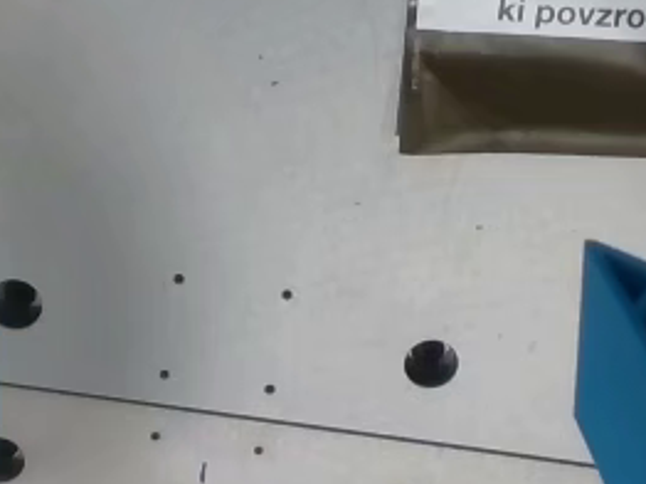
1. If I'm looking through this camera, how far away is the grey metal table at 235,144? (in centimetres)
Roughly 46.8 centimetres
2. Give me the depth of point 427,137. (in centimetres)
Roughly 46.2 centimetres
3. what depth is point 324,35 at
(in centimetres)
Roughly 45.5 centimetres
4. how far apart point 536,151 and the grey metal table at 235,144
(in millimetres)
Roughly 94 millimetres
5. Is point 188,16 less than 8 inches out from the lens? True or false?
False
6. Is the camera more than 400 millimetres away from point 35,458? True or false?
True
